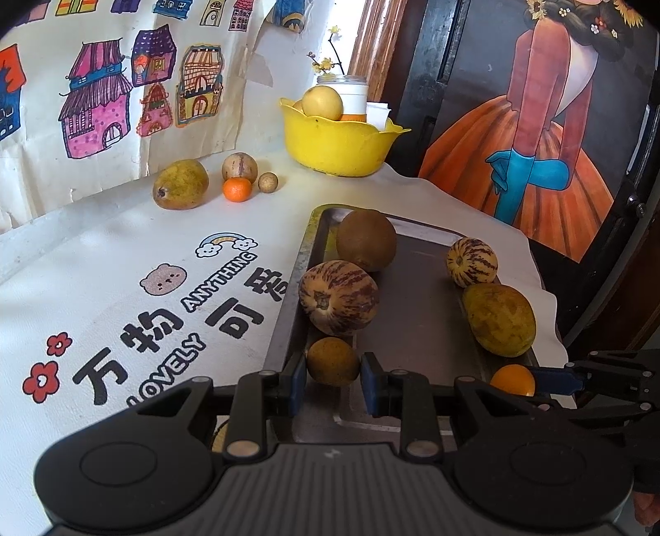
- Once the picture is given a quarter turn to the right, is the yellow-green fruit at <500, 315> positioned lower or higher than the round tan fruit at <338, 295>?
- lower
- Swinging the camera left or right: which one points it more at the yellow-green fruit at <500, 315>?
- right
